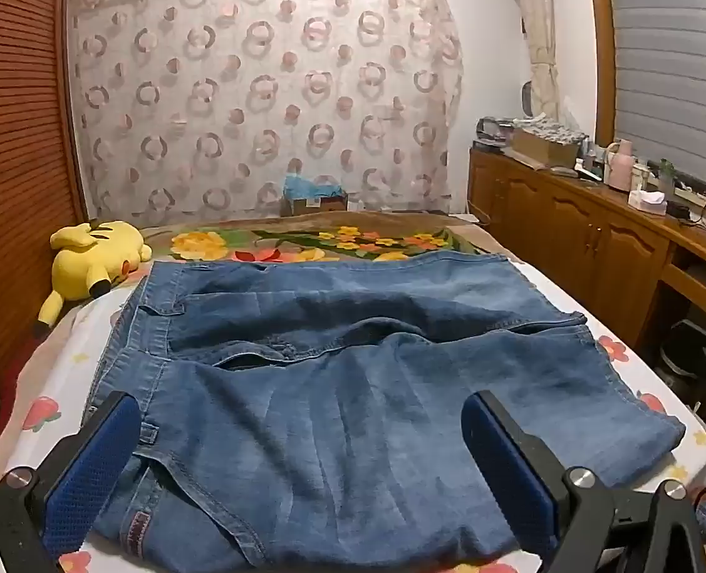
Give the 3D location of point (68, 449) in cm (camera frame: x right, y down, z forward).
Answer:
(-6.3, 3.8, 6.5)

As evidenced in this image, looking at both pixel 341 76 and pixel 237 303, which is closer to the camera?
pixel 237 303

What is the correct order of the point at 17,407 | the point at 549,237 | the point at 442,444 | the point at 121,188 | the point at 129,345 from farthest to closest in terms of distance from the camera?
the point at 121,188 → the point at 549,237 → the point at 17,407 → the point at 129,345 → the point at 442,444

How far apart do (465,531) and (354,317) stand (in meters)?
0.231

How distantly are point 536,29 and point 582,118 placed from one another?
1.830 feet

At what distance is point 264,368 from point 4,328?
0.761 m

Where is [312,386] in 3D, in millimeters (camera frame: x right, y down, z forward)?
(-33, 84, 319)

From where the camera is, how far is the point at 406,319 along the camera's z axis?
0.376 metres

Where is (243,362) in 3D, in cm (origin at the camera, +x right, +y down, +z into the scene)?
(-9.8, 6.9, 33.7)

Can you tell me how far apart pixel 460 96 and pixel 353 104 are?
0.654 m

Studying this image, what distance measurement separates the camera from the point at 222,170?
1.942 metres

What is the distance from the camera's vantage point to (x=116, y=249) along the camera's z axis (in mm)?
950

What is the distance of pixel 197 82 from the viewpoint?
1691 mm

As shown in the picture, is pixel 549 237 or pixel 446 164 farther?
pixel 446 164

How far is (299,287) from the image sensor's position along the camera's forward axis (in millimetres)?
452

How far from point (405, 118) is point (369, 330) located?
6.341ft

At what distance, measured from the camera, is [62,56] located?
809 mm

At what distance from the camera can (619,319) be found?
1.235 metres

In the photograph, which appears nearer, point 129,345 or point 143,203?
point 129,345

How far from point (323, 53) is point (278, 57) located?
0.239 meters

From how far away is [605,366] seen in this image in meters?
0.351

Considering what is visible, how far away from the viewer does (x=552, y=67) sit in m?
1.695

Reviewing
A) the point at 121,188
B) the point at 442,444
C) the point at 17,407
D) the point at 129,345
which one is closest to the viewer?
the point at 442,444
